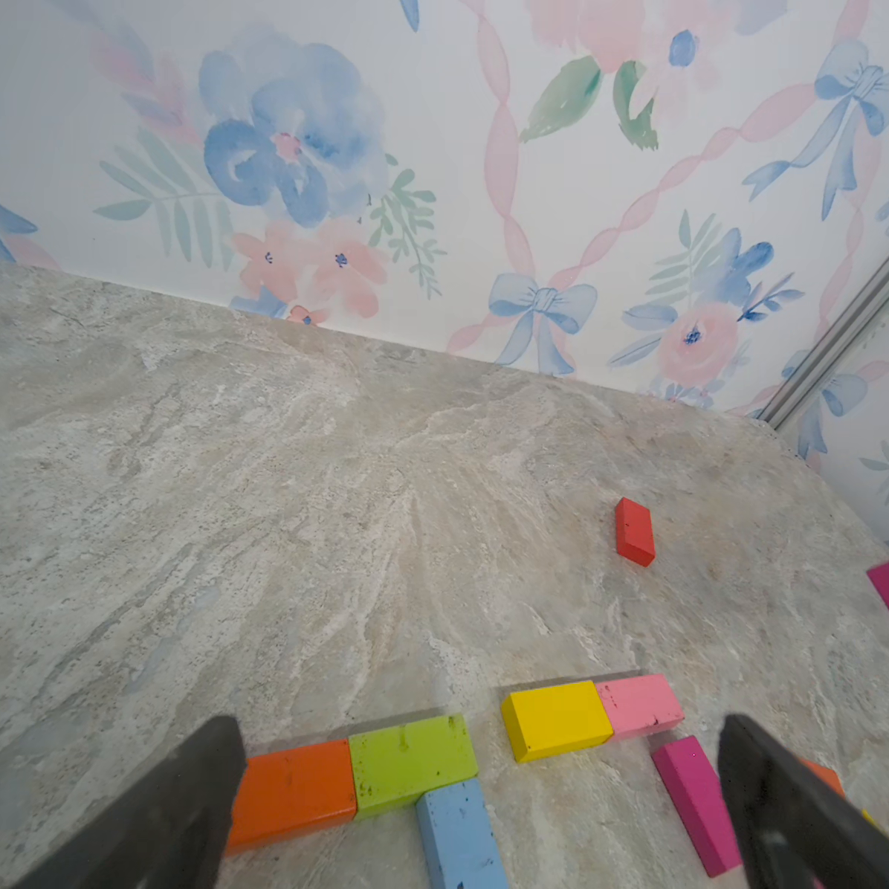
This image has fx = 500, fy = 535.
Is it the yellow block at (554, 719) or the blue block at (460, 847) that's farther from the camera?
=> yellow block
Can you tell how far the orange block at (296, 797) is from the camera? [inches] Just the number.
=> 8.0
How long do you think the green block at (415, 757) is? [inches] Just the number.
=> 2.2
